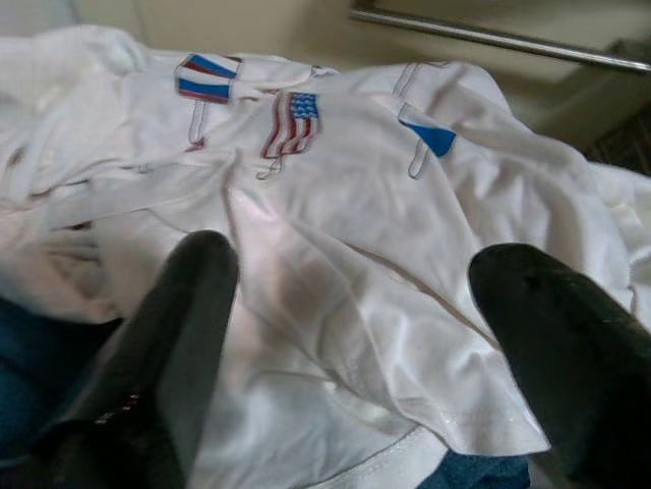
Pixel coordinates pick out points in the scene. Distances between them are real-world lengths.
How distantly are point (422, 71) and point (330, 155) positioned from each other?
0.301 feet

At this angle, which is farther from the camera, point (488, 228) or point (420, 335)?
point (488, 228)

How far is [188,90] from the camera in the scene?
275mm

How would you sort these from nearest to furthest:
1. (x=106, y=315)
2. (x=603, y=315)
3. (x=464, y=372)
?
(x=603, y=315) < (x=464, y=372) < (x=106, y=315)

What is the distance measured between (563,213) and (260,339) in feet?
0.463

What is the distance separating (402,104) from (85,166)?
0.593 ft

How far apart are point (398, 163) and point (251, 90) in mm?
125

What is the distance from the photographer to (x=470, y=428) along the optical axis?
0.447ft

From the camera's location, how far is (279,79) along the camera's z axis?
27.1 cm

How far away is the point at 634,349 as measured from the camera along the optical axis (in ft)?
0.201

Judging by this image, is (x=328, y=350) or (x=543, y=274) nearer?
(x=543, y=274)

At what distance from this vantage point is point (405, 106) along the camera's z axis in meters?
0.251

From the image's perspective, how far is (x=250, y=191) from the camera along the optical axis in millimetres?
196

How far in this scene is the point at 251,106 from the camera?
9.59 inches

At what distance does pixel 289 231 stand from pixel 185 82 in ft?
0.517

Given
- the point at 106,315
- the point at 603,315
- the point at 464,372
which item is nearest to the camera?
the point at 603,315

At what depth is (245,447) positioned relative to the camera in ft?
0.466

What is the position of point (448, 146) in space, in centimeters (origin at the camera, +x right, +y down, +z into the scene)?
(6.4, -4.8, 21.4)

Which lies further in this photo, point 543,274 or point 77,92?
point 77,92

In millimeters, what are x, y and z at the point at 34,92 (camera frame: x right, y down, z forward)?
(-151, -76, 213)

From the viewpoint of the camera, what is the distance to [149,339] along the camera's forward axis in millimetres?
62

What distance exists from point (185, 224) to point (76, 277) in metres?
0.056

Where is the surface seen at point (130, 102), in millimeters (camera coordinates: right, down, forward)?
(-107, -75, 227)
